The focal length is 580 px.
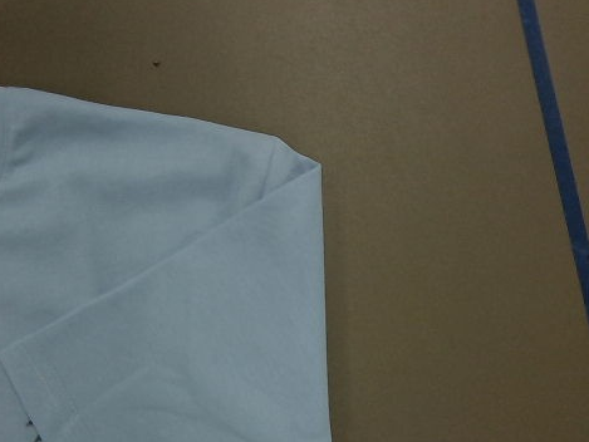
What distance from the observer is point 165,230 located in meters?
0.311

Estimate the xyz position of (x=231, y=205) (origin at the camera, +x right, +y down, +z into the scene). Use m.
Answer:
(-0.034, -0.008, 0.315)

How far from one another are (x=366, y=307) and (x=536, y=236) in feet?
0.335

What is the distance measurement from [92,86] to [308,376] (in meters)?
0.198

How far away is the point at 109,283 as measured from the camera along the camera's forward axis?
0.304m

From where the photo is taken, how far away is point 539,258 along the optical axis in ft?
1.039

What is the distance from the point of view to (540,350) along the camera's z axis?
0.306 m

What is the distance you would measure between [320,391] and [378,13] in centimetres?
21.6

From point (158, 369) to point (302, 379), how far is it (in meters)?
0.074

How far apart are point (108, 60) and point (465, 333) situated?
0.247 meters

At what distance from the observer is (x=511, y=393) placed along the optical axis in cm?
30.0

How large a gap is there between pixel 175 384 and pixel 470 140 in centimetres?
20.9

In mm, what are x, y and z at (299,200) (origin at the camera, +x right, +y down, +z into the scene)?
(3, -11, 311)

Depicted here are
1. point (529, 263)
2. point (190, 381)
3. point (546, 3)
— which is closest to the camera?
point (190, 381)

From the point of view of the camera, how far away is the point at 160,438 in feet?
0.943

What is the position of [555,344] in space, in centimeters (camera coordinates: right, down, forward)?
(13.9, 6.6, 30.7)

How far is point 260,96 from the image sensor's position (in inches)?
12.99

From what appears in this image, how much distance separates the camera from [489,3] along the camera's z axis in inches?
13.68

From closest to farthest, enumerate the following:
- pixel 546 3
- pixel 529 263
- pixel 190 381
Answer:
pixel 190 381 → pixel 529 263 → pixel 546 3

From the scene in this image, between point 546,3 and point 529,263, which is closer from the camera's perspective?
point 529,263

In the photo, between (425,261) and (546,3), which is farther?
(546,3)

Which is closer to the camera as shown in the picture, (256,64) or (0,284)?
(0,284)

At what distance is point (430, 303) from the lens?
30.9cm
